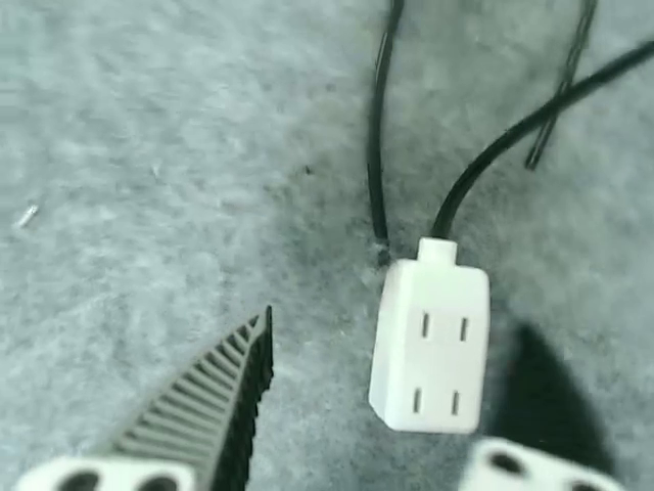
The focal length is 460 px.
[request] Estimate the camera's range to the outlet socket at pixel (430, 343). Answer in cm. Reply in plain English.
[reply] About 13.1 centimeters.
[request] If I'm looking through this camera, how far away is the surface at (360, 415) (cm)? Reply in plain English.
[reply] Somewhere near 15.6 centimeters.
[request] How far does the camera sit from the surface at (134, 77) (cm)? Reply in plain English.
[reply] It's 13.8 centimeters away.
[request] distance from camera to the surface at (523, 336) (cm)? Reply in plain English.
[reply] Estimated at 15.5 centimeters.
[request] What's the depth to the surface at (344, 293) (cm)? Reply in plain English.
[reply] 15.0 centimeters from the camera.
